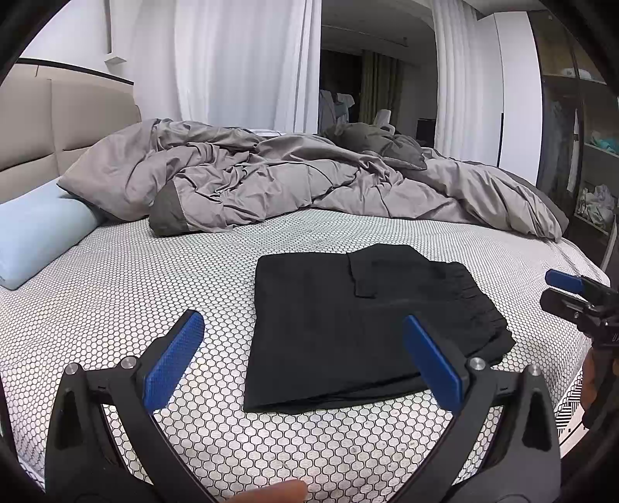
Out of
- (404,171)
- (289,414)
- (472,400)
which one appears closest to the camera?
(472,400)

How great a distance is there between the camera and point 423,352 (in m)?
0.088

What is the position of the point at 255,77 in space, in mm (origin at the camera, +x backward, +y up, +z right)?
(-1734, 1504, -437)

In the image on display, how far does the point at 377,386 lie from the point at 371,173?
852 mm

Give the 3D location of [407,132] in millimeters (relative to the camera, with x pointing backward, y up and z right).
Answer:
(-3470, 1928, 1766)

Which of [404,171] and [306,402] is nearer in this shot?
[306,402]

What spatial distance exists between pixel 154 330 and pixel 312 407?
0.861 ft

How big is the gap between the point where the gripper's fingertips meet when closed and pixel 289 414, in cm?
17.6

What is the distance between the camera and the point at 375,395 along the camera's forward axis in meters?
0.223

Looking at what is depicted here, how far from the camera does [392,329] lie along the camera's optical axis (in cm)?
30.9

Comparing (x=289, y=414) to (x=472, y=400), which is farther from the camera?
(x=289, y=414)

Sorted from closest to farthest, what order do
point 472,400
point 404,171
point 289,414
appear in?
point 472,400 → point 289,414 → point 404,171

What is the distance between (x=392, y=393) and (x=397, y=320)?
121mm

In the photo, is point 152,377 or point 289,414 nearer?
point 152,377

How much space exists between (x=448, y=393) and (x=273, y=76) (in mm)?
2356

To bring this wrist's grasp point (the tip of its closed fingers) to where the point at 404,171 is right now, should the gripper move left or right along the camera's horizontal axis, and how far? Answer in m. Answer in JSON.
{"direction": "right", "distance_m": 0.417}

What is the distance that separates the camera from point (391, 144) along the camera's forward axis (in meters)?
0.959

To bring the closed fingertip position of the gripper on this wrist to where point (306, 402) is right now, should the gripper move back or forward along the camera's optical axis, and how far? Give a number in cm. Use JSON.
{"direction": "forward", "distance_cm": 9.1}

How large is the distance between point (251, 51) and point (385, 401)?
2.435 meters

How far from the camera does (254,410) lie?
0.214m

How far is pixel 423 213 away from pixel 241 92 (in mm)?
1874

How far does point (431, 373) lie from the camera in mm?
78

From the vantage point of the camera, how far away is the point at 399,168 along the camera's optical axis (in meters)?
0.912

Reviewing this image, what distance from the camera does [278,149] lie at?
0.940 meters

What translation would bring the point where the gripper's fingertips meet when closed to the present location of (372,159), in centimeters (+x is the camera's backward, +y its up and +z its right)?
(-78.4, 38.7, 28.5)

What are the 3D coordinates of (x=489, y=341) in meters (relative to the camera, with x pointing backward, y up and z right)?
(-0.248, -0.140, 0.269)

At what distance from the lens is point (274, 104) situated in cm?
188.7
